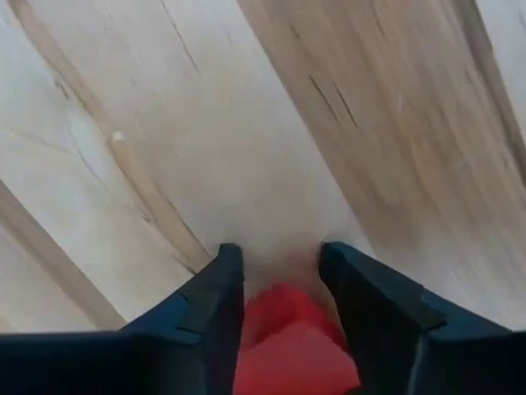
sideways move needed to align with the red block near <286, 329>? Use a full sentence.
Answer: Compared with the fingertips, the red block near <286, 329> sits off to the side by 0.4 cm to the left.
Estimate the distance between the camera and the red block near <286, 329>. Use a full sentence.
Answer: The red block near <286, 329> lies at roughly 9.0 cm from the camera.
